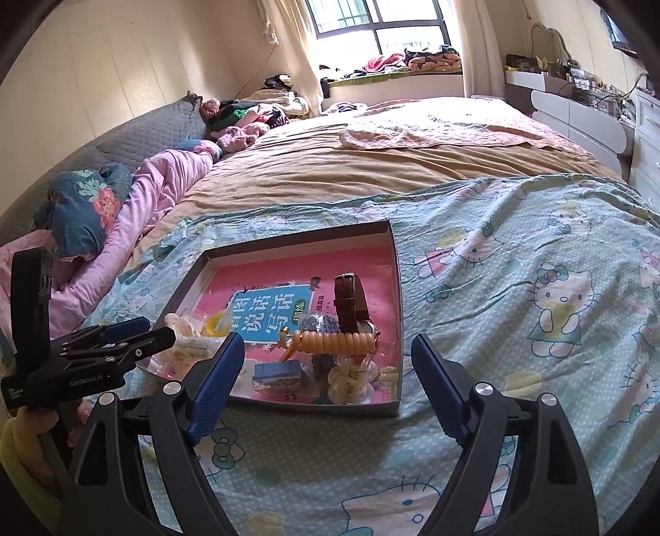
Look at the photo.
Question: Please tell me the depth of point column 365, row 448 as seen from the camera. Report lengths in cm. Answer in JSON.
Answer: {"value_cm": 16}

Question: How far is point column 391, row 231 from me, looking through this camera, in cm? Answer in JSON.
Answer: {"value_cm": 29}

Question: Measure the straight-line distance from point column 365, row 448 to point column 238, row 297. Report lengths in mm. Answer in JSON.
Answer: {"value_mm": 251}

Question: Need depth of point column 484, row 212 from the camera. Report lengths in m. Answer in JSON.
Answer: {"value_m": 0.32}

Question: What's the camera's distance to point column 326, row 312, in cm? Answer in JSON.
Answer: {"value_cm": 27}

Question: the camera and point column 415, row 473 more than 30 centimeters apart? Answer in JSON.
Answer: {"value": false}

